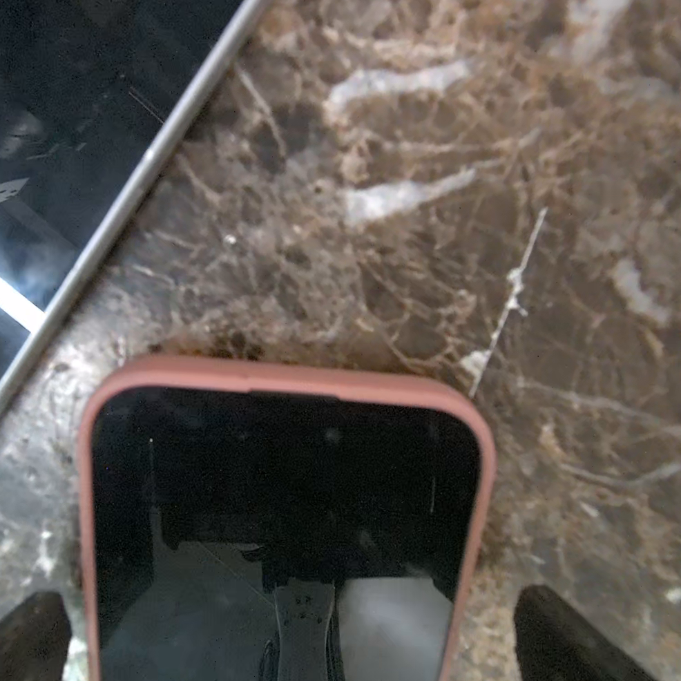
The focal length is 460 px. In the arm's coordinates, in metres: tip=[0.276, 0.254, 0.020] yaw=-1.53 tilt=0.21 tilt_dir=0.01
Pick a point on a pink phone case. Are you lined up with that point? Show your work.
Pink phone case: pixel (274, 371)
Going straight down, the gripper lands at: (285, 614)
Offset right in the picture ≈ -0.002 m
Offset up in the picture ≈ 0.049 m
Picture right, in the arm's axes = (cos(yaw), sin(yaw)) = (cos(-1.53), sin(-1.53)) = (0.041, -0.999)
Picture up, in the arm's axes = (-sin(yaw), cos(yaw)) = (0.999, 0.041)
Move = offset right × picture right + offset up × picture up = -0.002 × (0.041, -0.999) + 0.049 × (0.999, 0.041) = (0.049, 0.004) m
New position = tip + move = (0.276, 0.254) + (0.049, 0.004) = (0.325, 0.258) m
Length of the move = √(0.049² + 0.004²) = 0.049 m
Lined up (within 0.02 m)? 0.049 ≥ 0.02, so no
